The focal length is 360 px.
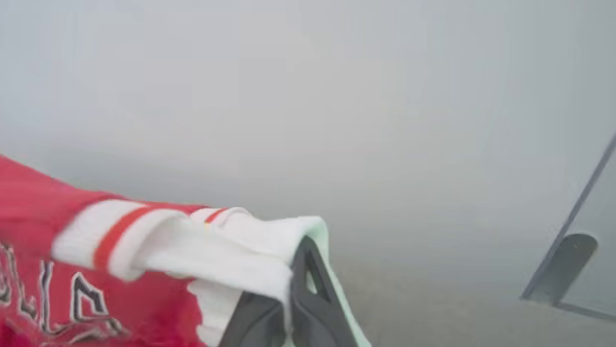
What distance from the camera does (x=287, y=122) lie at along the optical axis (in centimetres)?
48.8

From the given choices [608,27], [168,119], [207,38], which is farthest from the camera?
[168,119]

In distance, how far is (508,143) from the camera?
0.431 meters

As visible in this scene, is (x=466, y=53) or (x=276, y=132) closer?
(x=466, y=53)

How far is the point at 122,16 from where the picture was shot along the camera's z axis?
1.452 feet

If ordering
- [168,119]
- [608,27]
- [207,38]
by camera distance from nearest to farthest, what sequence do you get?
[608,27] < [207,38] < [168,119]

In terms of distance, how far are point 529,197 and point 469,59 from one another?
0.200 meters

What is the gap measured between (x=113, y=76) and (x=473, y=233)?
55.7 centimetres

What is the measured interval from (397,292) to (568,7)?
298 mm

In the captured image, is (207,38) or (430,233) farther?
(430,233)

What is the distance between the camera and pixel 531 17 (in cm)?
34.8

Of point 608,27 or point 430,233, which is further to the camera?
point 430,233

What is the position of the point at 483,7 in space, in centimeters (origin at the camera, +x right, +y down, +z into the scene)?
(16.4, -15.5, 35.2)

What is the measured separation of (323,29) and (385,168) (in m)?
0.196

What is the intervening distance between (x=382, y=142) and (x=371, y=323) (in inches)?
9.30

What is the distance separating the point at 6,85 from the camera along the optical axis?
1.850 feet

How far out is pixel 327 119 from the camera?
47.0 centimetres

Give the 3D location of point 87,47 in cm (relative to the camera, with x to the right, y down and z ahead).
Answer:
(-30.3, -17.3, 48.3)

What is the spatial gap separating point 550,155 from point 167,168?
0.537 m

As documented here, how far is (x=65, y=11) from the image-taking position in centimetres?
45.5

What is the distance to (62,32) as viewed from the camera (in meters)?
0.476

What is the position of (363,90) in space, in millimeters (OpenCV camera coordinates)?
(65, -97, 435)

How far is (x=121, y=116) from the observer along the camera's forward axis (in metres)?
0.551
